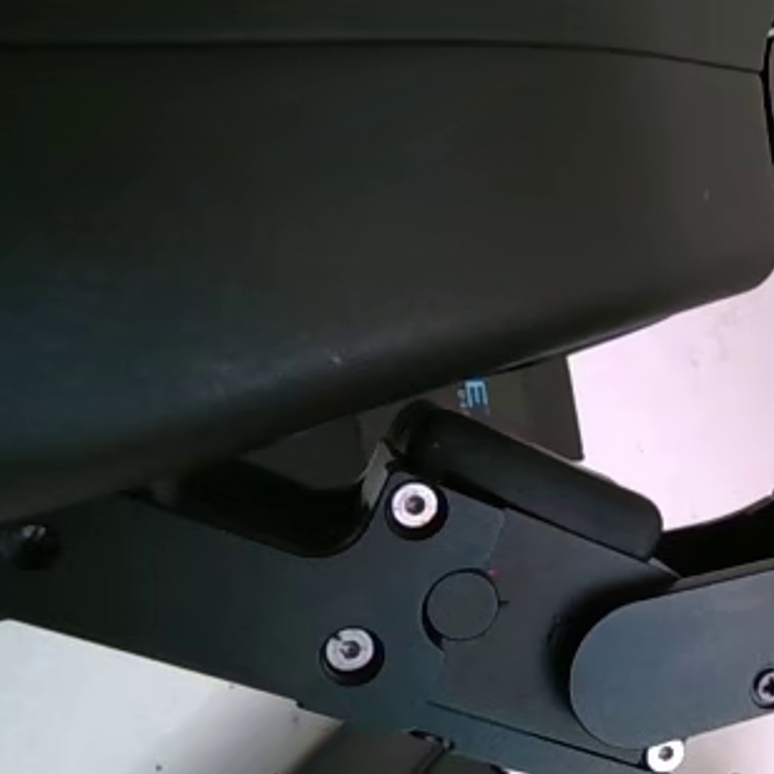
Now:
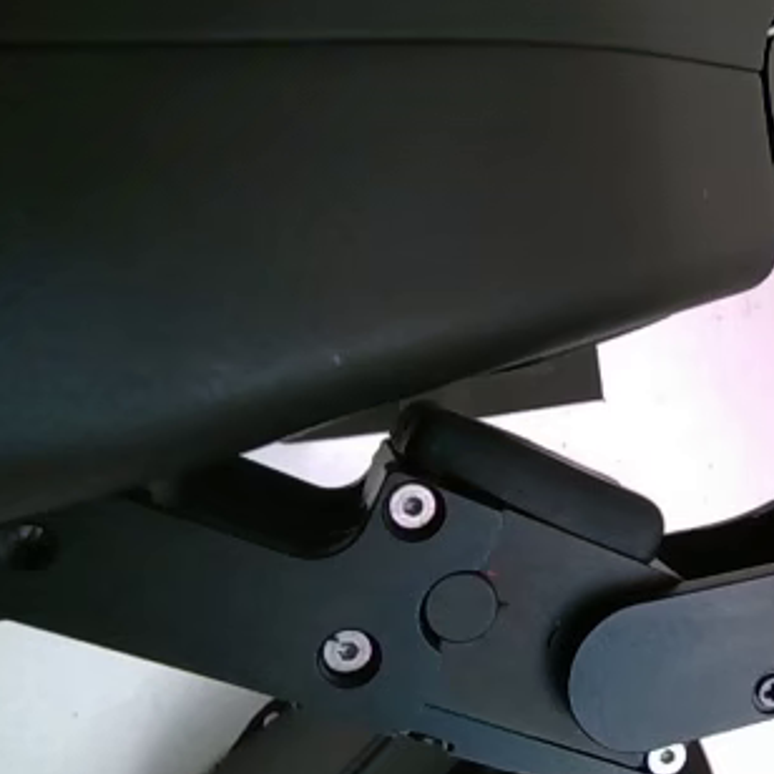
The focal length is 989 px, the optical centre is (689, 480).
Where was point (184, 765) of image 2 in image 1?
out of view
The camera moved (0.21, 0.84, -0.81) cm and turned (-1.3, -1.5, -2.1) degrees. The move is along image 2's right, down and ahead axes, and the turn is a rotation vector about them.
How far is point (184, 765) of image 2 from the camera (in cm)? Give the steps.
Same point in image 1: out of view, so can't triangulate
Estimated depth ≈ 17.7 cm
